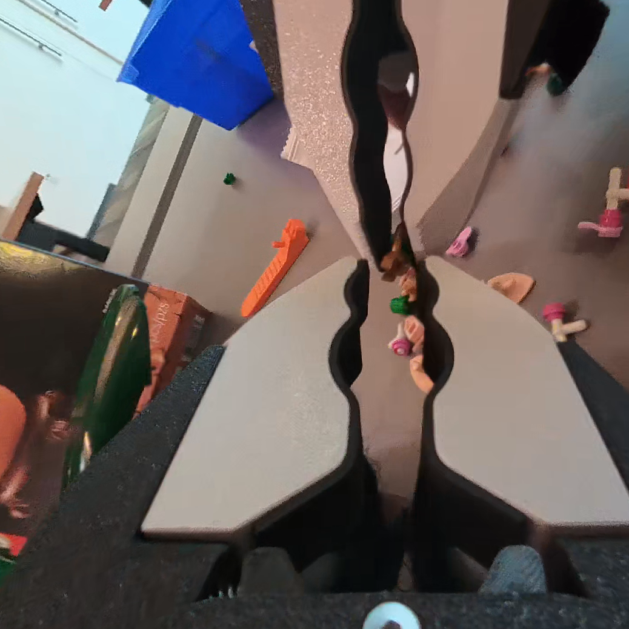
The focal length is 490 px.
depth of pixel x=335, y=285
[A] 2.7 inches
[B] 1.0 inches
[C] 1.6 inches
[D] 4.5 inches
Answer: D
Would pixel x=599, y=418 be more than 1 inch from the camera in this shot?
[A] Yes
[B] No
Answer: A
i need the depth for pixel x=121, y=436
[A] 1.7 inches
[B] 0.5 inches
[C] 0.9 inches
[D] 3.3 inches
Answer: D
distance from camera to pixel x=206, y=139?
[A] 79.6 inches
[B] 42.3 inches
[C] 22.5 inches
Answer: C
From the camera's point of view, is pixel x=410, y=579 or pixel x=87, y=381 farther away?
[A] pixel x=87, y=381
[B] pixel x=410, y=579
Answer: A
